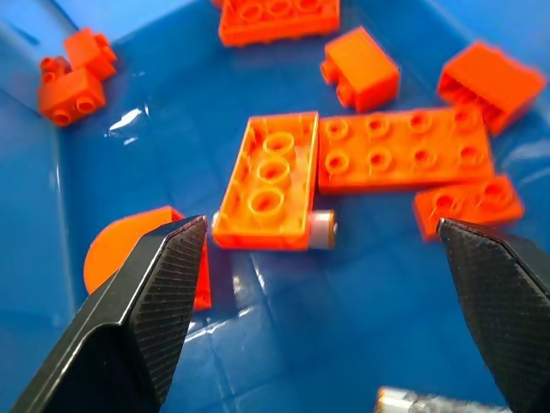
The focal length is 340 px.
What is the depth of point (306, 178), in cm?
13.0
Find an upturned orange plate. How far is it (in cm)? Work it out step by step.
Position in the image: (265, 185)
Endpoints: (230, 177), (314, 183)
Apparent span = sqrt((314 - 230)^2 + (183 - 177)^2) = 84 px
Real span ≈ 3.3 cm
Distance from the camera = focal length * real span / apparent span = 340 * 3.3 / 84 = 13.4 cm
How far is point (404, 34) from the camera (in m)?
0.17
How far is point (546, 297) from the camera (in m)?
0.06
